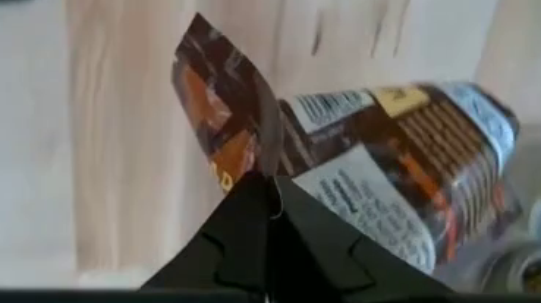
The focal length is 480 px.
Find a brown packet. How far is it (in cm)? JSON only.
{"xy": [396, 152], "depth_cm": 13.0}
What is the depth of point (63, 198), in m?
0.19
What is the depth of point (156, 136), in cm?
18.7
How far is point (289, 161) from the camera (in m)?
0.12
